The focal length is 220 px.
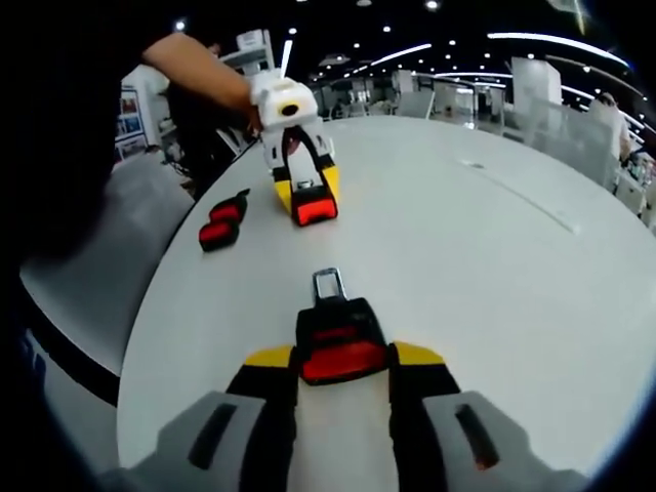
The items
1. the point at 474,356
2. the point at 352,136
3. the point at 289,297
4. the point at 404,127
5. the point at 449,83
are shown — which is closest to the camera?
the point at 474,356

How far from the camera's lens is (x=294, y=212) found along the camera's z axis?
0.25 meters

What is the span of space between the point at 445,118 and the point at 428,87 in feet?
3.58

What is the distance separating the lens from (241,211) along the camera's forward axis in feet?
0.97

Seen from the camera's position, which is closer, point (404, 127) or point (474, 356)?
point (474, 356)

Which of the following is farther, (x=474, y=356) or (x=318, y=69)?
(x=318, y=69)

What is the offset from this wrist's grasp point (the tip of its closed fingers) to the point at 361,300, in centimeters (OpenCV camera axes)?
(1.2, -3.1, 0.5)

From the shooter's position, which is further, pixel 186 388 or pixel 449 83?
pixel 449 83

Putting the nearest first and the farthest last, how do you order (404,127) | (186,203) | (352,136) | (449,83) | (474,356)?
1. (474,356)
2. (186,203)
3. (352,136)
4. (404,127)
5. (449,83)

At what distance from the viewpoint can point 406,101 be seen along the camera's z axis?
54.81 inches

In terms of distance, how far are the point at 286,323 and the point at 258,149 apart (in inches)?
38.11

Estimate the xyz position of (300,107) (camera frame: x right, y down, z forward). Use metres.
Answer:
(-0.044, -0.183, 0.229)

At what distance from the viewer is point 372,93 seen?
5.07m

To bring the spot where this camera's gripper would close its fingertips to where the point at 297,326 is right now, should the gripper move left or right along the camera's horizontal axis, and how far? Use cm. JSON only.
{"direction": "left", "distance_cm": 2.6}

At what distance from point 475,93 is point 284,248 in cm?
709.2

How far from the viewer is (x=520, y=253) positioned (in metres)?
0.16

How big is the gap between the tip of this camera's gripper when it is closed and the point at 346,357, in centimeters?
2.6

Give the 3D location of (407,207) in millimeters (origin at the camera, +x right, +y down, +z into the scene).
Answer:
(90, -54, 256)

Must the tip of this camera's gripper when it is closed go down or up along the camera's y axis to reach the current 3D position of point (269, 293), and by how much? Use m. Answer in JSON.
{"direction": "up", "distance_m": 0.025}

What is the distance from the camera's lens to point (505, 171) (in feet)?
1.09

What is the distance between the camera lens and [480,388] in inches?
3.47

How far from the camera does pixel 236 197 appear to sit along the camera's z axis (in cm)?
30.7

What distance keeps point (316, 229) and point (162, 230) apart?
31.7cm

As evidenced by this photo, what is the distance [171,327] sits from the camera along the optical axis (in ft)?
0.52

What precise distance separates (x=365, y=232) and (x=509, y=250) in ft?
0.52

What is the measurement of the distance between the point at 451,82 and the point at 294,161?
6899 millimetres

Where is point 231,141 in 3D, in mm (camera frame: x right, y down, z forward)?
(-618, -647, 1057)
